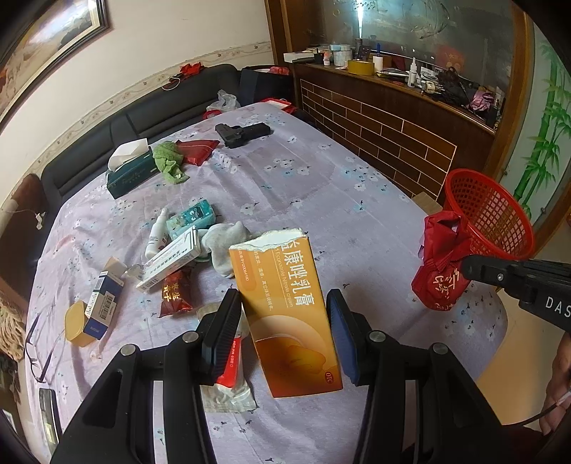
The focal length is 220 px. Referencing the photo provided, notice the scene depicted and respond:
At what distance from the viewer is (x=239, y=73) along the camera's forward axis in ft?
3.845

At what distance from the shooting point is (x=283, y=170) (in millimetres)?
390

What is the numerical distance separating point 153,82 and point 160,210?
148.6 centimetres

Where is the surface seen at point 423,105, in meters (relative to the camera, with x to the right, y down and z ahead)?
(0.422, -0.399, 0.472)

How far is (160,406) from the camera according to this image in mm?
161

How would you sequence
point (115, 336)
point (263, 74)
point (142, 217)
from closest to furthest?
point (115, 336)
point (142, 217)
point (263, 74)

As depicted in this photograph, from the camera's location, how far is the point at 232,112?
2.083 ft

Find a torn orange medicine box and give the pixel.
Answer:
(286, 307)

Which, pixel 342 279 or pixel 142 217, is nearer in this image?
pixel 342 279

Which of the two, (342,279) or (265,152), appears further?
(265,152)

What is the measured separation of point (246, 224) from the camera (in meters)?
0.315

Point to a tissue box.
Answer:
(130,171)

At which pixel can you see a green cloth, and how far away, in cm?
(170, 161), 41.3 cm

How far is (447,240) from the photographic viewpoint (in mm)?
127

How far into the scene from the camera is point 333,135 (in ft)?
3.213

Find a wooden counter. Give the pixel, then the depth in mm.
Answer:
[393,143], 677 mm

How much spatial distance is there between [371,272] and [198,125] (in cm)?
67.0

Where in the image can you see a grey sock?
(225, 243)

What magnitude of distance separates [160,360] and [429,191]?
0.837 m

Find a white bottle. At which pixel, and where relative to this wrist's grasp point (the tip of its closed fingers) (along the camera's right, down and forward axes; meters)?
(157,232), offset (-0.193, -0.042, 0.165)

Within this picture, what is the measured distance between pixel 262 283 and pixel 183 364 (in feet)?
0.192

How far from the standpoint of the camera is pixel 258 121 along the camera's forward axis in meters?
0.548

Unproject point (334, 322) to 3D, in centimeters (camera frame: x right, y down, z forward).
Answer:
(2.4, 4.1, 9.9)
